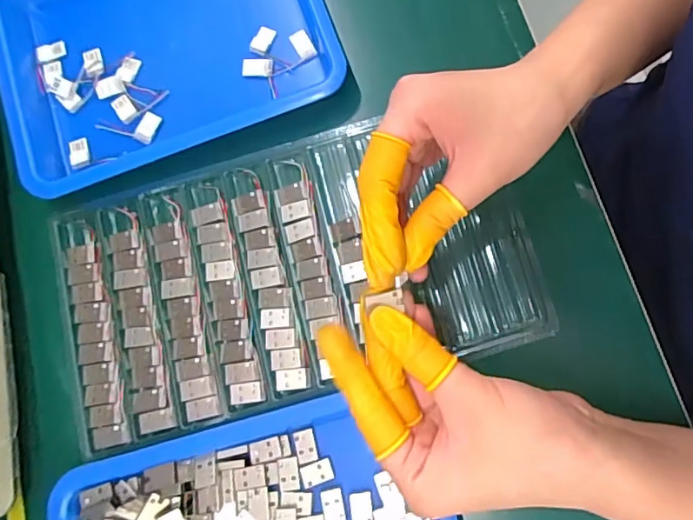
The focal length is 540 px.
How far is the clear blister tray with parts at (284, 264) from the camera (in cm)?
33.8
